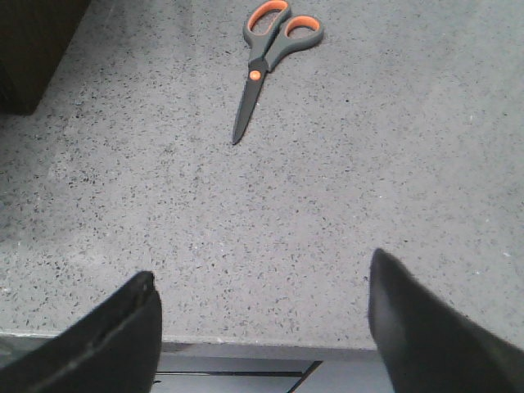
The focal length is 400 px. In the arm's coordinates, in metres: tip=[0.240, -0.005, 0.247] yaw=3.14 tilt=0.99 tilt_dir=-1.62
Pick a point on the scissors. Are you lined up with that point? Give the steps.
Scissors: pixel (272, 45)
Where the gripper would land if lowered vertically: (255, 390)
Offset right in the image ≈ 0.018 m
Offset up in the image ≈ 0.301 m
Image right, in the arm's axes = (cos(yaw), sin(yaw)) = (cos(3.14), sin(3.14)) = (-1.000, 0.002)
Image up, in the arm's axes = (-sin(yaw), cos(yaw)) = (-0.002, -1.000)
Move = offset right · image right + offset up · image up = 0.018 · (-1.000, 0.002) + 0.301 · (-0.002, -1.000) = (-0.019, -0.301) m
New position = tip + move = (0.240, -0.005) + (-0.019, -0.301) = (0.221, -0.306) m
Distance to move = √((-0.019)² + (-0.301)²) = 0.302 m
Lined up (within 0.02 m)? 0.302 ≥ 0.02, so no
